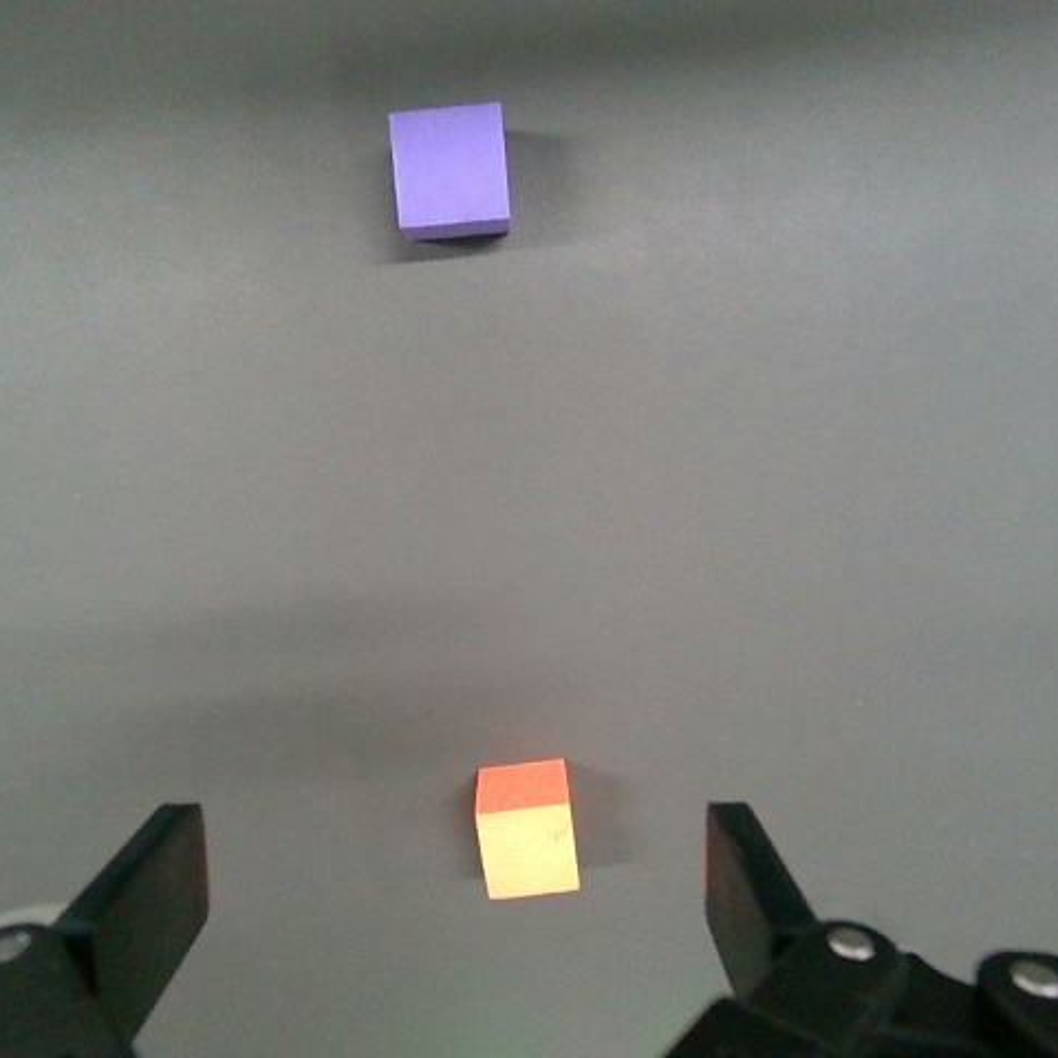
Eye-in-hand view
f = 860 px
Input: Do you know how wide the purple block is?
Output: 60 mm
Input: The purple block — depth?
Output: 463 mm
